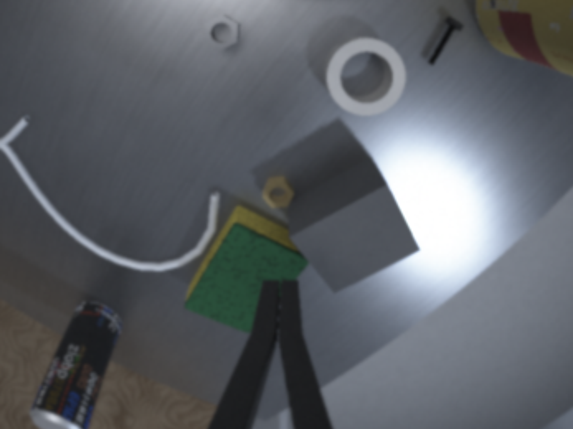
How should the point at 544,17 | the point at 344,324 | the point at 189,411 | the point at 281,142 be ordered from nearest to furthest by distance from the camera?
1. the point at 544,17
2. the point at 281,142
3. the point at 344,324
4. the point at 189,411

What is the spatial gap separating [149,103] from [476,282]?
5.249 feet

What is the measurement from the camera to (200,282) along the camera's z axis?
0.854ft

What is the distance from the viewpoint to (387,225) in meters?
0.218

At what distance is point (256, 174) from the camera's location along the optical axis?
0.246 metres

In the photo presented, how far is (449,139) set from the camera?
0.762ft

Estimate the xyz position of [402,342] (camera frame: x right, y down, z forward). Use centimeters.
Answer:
(58.7, 64.5, 163.3)

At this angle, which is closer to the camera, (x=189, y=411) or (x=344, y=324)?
(x=344, y=324)

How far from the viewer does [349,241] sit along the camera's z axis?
0.224 m

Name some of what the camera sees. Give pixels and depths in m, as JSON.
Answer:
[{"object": "nut", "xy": [278, 198], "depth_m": 0.252}, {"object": "sponge", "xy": [243, 269], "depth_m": 0.254}, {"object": "bolt", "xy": [445, 38], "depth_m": 0.188}, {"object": "block", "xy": [350, 226], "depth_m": 0.218}]

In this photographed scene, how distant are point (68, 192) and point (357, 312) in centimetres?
28.0

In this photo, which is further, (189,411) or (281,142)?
(189,411)

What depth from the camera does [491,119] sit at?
0.223m

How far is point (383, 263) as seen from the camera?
0.234 metres

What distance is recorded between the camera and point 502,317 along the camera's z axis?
1583 mm

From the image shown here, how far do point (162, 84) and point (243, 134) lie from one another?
0.064 m

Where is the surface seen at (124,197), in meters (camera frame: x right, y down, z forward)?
(-0.125, -0.015, 0.252)

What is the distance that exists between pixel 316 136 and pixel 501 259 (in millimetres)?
1495
